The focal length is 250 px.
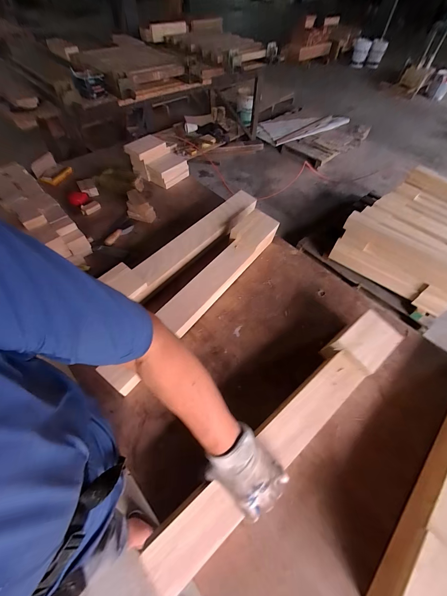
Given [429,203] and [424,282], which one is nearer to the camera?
[424,282]

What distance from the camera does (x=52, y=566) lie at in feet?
0.974

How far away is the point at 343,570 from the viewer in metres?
0.477

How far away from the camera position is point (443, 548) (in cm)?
42.3

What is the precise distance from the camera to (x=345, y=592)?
0.461 meters

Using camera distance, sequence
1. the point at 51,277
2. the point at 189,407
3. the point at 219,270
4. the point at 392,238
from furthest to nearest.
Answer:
the point at 392,238 → the point at 219,270 → the point at 189,407 → the point at 51,277

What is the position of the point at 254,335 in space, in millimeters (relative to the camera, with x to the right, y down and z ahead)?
(95, 114, 760)

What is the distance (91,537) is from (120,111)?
2462mm

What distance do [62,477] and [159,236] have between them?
85.4cm

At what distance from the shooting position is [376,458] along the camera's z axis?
594 mm

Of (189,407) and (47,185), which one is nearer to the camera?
(189,407)

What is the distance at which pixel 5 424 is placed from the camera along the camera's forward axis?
0.189 metres

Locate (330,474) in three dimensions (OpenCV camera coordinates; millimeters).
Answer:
(242, 399, 564)

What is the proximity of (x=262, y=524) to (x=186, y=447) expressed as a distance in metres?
0.216

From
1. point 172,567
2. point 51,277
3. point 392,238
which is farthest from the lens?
point 392,238

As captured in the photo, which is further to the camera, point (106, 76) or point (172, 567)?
point (106, 76)

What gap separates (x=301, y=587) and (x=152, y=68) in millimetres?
2607

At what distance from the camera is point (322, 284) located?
0.875m

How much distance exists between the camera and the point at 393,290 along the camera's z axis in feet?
5.545

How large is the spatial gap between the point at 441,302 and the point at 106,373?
6.194 ft

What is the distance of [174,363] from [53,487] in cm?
17.5

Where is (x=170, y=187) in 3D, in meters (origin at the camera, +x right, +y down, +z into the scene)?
(-0.250, -0.523, 1.182)

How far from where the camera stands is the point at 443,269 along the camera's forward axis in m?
1.450
